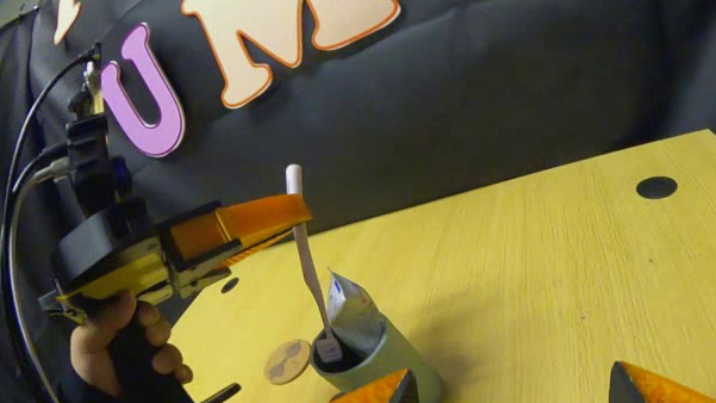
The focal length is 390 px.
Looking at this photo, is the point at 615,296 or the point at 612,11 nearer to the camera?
the point at 615,296

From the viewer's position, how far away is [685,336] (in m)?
0.201

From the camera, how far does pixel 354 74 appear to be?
2.035 ft

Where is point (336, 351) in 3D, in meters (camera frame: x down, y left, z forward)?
(0.125, 0.024, 0.279)

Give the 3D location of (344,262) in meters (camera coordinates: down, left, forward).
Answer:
(0.113, 0.025, 0.643)

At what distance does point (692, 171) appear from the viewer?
35.7 cm

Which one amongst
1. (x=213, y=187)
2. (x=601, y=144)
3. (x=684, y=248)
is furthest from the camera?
(x=213, y=187)

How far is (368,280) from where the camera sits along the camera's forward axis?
1.824ft

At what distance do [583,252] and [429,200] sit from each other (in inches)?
14.52

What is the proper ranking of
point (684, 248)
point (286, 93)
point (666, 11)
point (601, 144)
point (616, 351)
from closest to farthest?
point (616, 351), point (684, 248), point (666, 11), point (601, 144), point (286, 93)

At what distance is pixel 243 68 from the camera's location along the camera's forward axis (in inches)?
26.45

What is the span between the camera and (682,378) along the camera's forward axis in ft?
0.574

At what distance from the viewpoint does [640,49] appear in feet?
1.414

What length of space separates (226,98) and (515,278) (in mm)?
635

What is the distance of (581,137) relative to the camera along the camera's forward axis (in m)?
0.543

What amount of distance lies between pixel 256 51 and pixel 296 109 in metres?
0.147

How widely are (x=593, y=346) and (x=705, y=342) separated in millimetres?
96

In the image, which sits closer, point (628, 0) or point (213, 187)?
point (628, 0)

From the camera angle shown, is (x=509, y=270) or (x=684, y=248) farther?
(x=509, y=270)

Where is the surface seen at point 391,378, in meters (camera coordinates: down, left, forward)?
(0.078, -0.008, 0.140)

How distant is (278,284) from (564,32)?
2.221 ft

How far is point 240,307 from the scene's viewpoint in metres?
0.708

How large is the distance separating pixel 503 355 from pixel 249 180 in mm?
662
